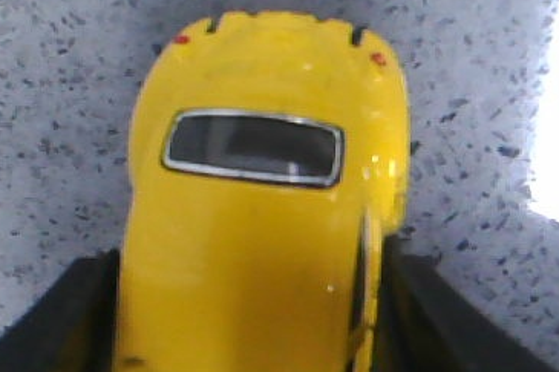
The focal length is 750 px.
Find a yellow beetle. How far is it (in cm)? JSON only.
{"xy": [270, 132], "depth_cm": 11.1}
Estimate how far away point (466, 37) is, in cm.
15.5
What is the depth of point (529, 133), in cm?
15.4
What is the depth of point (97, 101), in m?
0.173
